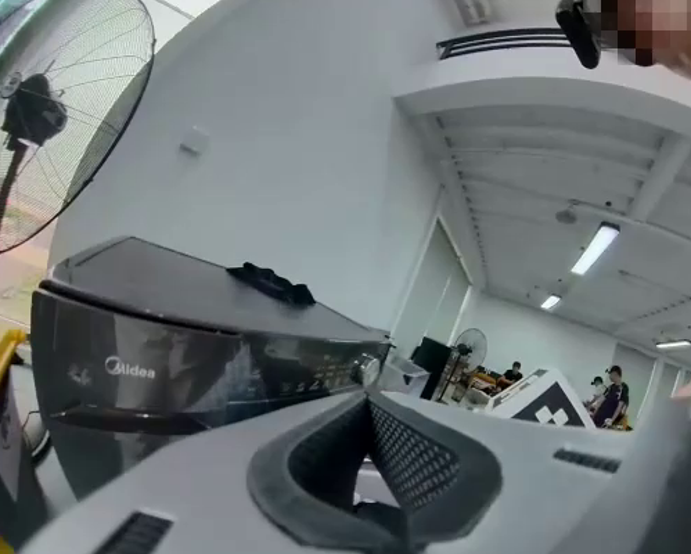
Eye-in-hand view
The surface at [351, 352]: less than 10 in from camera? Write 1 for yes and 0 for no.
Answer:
0
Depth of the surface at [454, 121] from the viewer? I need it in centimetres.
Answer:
That's 148.2 cm.
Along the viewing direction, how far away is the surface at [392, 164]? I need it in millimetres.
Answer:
Depth: 1475 mm.
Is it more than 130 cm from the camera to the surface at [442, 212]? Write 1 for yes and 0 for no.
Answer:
1
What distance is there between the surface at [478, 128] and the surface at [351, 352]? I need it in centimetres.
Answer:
approx 209.1 cm
